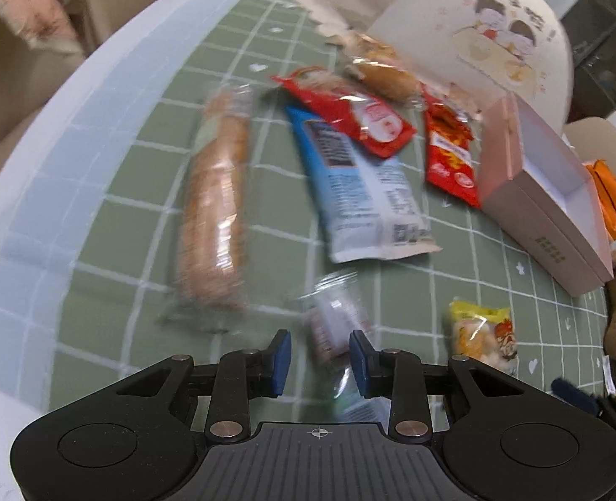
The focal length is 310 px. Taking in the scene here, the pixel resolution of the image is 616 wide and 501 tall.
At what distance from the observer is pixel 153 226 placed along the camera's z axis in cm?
18.1

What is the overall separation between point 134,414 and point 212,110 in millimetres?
209

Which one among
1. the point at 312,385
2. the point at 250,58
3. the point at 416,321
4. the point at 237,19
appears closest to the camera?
the point at 312,385

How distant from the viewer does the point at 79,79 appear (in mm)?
210

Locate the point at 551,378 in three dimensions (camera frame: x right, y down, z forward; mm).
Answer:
(251, 131, 232)

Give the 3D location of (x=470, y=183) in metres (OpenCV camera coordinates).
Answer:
(0.162, -0.069, 0.282)

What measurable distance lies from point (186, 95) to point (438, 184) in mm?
237

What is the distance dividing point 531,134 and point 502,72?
10.3 cm

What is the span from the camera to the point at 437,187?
0.910ft

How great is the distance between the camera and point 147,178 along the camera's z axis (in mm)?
193

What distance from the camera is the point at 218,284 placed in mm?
152

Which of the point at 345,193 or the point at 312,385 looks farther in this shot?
the point at 345,193

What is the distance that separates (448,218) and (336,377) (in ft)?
0.580

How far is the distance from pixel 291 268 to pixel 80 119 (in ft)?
0.712

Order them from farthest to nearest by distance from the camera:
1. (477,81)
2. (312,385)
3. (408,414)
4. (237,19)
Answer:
(477,81), (237,19), (312,385), (408,414)

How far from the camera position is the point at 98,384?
0.439 feet

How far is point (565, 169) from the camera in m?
0.354

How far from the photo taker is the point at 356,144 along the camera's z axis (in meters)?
0.243

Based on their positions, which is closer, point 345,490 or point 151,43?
point 345,490

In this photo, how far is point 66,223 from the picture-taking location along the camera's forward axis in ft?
0.531

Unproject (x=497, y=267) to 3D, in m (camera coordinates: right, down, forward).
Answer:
(0.180, 0.015, 0.261)

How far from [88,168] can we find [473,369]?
25.0 cm

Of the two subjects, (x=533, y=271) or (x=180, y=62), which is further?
(x=533, y=271)
